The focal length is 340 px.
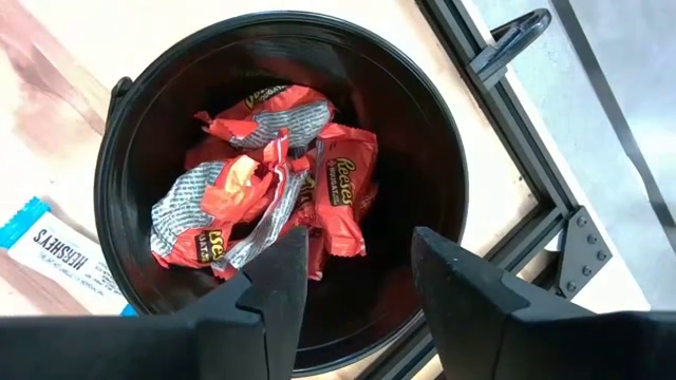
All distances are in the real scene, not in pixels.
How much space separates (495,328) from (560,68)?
160.1 cm

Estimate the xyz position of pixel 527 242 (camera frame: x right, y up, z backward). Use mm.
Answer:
(161, -46, -287)

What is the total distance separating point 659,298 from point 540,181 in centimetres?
190.5

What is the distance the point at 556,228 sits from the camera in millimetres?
289

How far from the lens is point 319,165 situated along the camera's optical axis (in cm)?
20.1

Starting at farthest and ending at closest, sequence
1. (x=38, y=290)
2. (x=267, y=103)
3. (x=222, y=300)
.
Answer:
(x=38, y=290) > (x=267, y=103) > (x=222, y=300)

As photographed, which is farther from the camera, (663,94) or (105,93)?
(663,94)

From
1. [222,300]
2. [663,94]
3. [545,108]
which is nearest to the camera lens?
[222,300]

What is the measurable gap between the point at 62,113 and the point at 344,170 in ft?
0.581

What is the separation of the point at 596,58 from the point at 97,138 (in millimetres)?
1740

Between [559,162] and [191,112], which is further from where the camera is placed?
[559,162]

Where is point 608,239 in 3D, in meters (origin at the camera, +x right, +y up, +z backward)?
(0.251, -0.047, -0.313)

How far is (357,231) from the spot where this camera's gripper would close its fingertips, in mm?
79

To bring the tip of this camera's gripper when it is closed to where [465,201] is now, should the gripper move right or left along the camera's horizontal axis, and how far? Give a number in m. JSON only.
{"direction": "right", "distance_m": 0.047}

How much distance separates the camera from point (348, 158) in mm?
202

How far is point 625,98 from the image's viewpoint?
4.696 ft

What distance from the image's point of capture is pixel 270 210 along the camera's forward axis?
0.576ft

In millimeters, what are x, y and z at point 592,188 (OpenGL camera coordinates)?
(1065, -3, -1416)

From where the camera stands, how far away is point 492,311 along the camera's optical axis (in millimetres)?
63

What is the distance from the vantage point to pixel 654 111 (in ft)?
4.844

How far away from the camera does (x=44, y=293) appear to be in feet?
0.704

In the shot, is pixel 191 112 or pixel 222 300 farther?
pixel 191 112

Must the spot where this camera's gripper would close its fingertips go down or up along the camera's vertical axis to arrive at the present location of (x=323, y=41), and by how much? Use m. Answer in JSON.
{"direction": "up", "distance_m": 0.079}

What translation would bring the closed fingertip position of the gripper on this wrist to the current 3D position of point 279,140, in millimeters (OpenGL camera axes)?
(-37, 41, -54)

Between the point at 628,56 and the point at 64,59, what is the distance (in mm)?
1897

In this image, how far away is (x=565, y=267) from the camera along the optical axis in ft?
0.957

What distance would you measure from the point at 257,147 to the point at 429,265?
11.3cm
